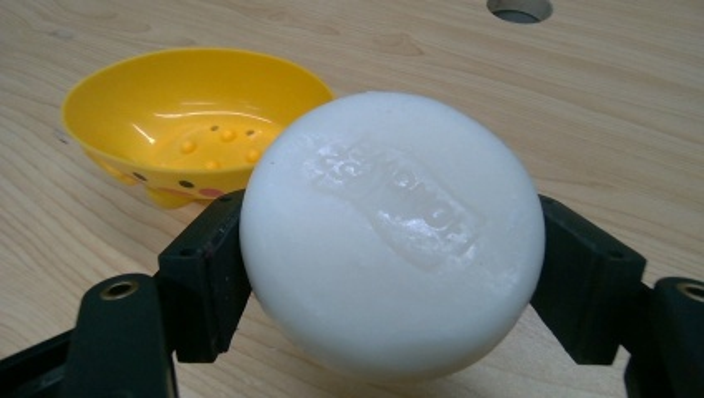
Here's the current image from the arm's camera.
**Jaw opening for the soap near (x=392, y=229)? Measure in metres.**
Something like 0.06 m.

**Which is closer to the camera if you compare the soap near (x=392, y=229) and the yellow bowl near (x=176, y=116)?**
The soap is closer to the camera.

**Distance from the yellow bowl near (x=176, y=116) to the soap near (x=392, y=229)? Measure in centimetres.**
About 17 cm apart.

